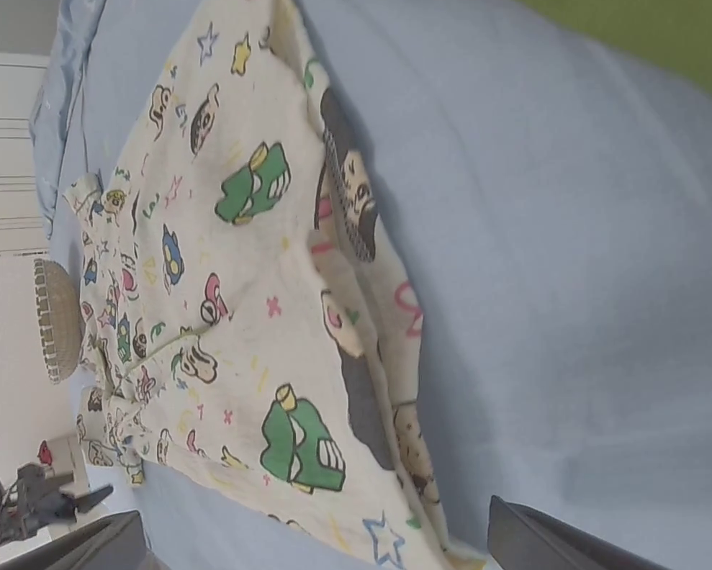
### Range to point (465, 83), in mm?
107

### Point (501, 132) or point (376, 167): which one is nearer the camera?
point (501, 132)

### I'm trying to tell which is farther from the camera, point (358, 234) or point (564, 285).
point (358, 234)

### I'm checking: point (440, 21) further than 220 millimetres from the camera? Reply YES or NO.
NO

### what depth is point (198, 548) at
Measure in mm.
272

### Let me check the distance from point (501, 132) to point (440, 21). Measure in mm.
45

